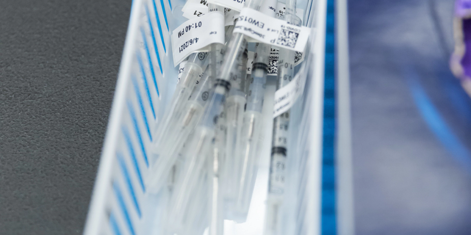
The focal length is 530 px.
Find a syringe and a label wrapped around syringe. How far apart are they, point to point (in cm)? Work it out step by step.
Syringe: pixel (183, 118), depth ~ 22.7 cm
Label wrapped around syringe: pixel (271, 30), depth ~ 23.4 cm
Offset across the image ~ 5.4 cm
Depth offset = 23.4 - 22.7 = 0.7 cm
Straight-line distance = sqrt(offset across the image**2 + depth offset**2) = sqrt(5.4**2 + 0.7**2) = 5.4 cm
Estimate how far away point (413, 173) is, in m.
0.190
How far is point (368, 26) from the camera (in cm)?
22.5
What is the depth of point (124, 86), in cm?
20.6
